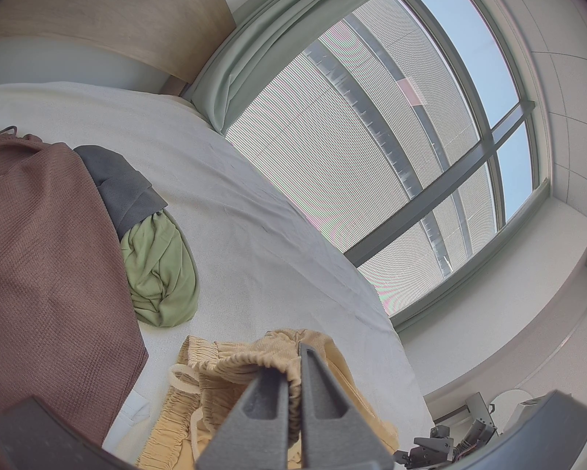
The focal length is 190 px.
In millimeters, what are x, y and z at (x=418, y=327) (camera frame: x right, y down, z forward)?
(1311, 944, 1615)

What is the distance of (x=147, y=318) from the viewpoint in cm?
15.5

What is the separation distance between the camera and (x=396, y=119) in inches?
41.54

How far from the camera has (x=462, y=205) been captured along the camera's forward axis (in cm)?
131.4

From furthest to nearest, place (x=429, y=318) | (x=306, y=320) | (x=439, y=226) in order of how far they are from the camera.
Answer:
(x=429, y=318), (x=439, y=226), (x=306, y=320)

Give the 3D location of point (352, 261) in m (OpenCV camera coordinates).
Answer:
(0.476, 0.209, 1.474)

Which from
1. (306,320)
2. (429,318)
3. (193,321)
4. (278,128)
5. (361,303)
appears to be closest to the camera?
(193,321)

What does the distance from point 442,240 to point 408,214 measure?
1.698ft

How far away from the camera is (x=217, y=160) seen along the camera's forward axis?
60.7 cm

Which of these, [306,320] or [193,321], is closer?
[193,321]

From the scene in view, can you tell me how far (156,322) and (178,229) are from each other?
13.7 cm

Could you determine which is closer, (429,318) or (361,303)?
(361,303)

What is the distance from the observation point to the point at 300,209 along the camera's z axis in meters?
1.311

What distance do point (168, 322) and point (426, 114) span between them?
1675 millimetres

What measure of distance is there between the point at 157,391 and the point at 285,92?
1.238m

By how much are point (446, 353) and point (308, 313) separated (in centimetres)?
190.0

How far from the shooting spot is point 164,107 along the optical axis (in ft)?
1.707

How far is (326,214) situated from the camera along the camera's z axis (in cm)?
136.6

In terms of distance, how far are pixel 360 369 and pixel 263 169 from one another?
111.1 centimetres

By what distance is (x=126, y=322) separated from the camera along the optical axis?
12.8cm

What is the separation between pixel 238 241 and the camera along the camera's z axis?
1.304ft

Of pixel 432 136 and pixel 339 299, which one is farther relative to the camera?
pixel 432 136

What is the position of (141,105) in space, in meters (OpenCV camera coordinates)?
(-0.446, -0.393, 0.402)
